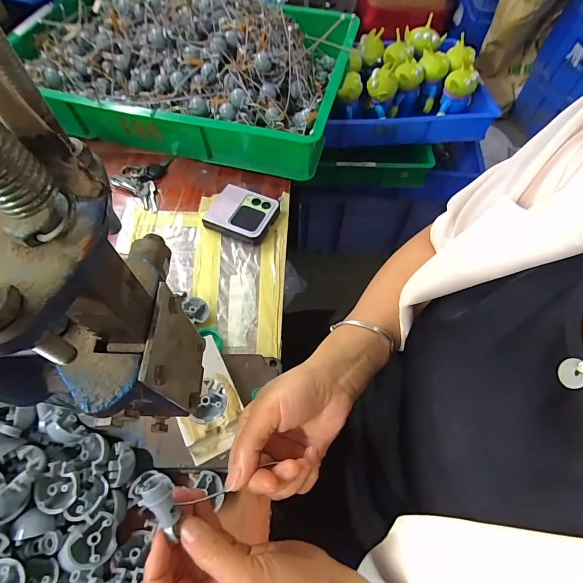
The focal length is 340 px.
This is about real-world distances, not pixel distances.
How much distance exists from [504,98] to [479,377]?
2.569m

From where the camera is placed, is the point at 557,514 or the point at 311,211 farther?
the point at 311,211

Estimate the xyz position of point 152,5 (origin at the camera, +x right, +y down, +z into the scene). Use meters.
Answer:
(-0.245, -0.502, 0.602)

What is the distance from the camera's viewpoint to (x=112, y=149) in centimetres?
58.7

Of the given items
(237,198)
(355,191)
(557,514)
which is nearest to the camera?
(557,514)

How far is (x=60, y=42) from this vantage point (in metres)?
0.642

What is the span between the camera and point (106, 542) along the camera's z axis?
0.283 m

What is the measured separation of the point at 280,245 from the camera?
48.0 centimetres

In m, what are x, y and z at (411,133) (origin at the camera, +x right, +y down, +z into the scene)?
(0.319, -0.421, 0.917)

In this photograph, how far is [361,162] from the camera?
2.928 feet

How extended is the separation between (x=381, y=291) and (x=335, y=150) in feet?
2.132

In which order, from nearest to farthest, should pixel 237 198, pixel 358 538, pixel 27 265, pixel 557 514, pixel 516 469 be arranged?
pixel 27 265 → pixel 557 514 → pixel 516 469 → pixel 358 538 → pixel 237 198

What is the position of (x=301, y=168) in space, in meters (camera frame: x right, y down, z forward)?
(0.014, -0.184, 0.512)

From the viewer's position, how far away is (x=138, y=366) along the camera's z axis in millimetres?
157

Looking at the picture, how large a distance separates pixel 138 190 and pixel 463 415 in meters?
0.516

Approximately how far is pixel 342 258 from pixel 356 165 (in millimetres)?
460

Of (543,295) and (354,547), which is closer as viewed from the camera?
(543,295)

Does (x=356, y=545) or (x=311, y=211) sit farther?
(x=311, y=211)

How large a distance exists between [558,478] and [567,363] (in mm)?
60

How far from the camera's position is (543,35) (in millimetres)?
1967

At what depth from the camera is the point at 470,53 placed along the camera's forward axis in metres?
0.980

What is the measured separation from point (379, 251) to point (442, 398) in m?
1.084

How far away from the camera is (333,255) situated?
1291 mm
